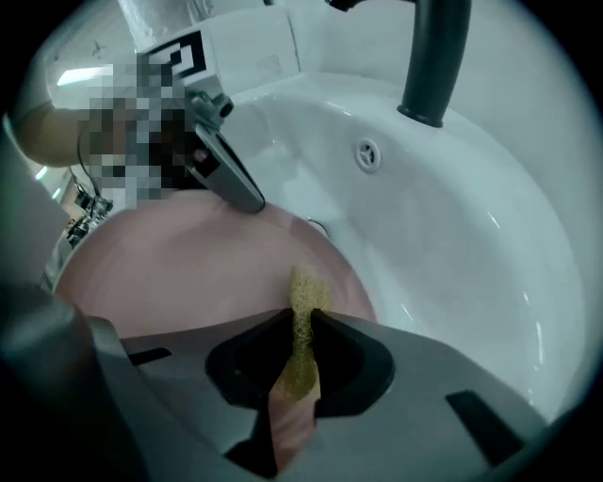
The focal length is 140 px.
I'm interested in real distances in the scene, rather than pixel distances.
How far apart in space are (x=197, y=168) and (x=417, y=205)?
178 mm

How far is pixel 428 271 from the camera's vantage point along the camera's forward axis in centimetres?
9.5

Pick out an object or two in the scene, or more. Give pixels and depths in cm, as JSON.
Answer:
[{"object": "yellow sponge", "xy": [303, 302], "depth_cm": 10.9}]

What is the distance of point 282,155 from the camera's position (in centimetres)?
24.9

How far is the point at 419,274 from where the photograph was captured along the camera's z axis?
104 millimetres

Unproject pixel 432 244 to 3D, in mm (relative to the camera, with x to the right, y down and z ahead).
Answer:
(98, 2, 86)

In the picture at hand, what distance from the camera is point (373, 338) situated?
6.1 cm

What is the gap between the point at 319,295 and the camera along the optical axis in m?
0.12

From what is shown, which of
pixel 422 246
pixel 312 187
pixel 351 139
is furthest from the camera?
pixel 312 187

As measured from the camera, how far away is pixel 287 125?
0.21 metres

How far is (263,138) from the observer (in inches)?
10.23

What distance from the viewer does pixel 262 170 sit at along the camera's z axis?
24.7 cm

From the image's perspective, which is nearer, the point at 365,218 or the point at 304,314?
the point at 304,314

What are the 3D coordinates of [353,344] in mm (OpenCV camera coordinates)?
(26, 52, 61)

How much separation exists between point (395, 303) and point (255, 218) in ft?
0.59

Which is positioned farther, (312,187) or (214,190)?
(312,187)

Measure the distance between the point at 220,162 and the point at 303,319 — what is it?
0.470 ft

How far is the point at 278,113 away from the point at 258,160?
0.10m
